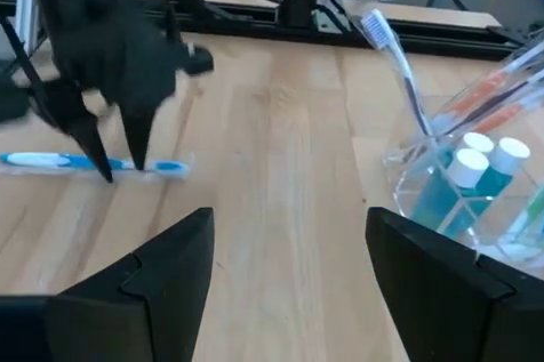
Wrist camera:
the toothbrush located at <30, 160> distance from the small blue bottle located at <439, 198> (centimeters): 37.8
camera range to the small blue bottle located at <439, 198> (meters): 0.306
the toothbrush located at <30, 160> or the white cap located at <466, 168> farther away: toothbrush
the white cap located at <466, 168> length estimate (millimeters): 29
